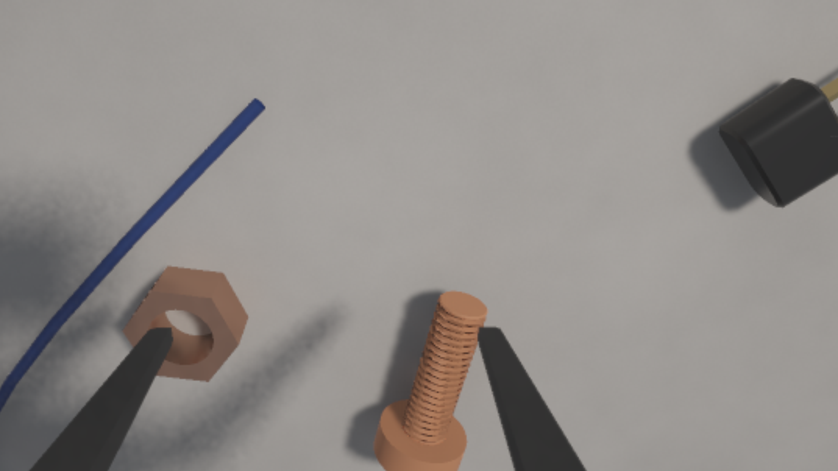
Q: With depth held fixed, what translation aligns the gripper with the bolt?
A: Move 0.031 m right and 0.053 m down.
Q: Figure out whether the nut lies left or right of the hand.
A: The nut? left.
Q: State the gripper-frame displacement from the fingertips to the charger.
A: 0.124 m right, 0.032 m up and 0.048 m forward to reach the charger.
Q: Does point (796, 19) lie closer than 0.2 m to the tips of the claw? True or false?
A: true
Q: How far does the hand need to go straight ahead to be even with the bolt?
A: Estimated 0.046 m.
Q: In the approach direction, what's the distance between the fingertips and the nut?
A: About 0.051 m, forward only.
